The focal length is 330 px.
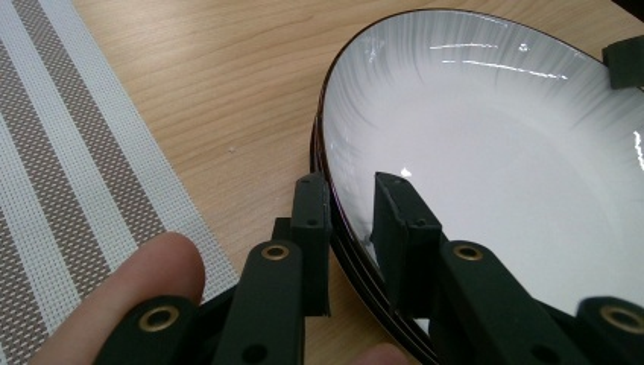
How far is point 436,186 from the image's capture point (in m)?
0.160

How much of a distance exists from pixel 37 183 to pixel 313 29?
17.0cm

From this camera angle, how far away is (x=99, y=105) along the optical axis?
154 millimetres

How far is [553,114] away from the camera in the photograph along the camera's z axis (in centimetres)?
18.5

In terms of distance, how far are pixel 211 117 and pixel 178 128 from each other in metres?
0.017

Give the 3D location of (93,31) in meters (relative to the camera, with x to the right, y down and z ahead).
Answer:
(-0.123, -0.082, 0.176)

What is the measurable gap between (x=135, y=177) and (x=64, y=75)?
2.73 inches

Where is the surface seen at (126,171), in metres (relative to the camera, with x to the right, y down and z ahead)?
(-0.084, -0.005, 0.141)

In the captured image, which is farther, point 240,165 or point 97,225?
point 240,165

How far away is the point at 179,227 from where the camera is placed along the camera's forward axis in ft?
0.437

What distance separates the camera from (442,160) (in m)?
0.167

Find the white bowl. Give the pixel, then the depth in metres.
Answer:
(492, 152), 0.180 metres

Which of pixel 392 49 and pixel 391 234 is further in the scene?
pixel 392 49

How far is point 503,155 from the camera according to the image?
181 mm

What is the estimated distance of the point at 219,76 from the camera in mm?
178

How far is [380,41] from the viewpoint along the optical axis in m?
0.146

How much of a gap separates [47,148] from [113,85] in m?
0.042

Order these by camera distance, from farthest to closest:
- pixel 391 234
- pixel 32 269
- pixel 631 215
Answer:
pixel 631 215 → pixel 32 269 → pixel 391 234
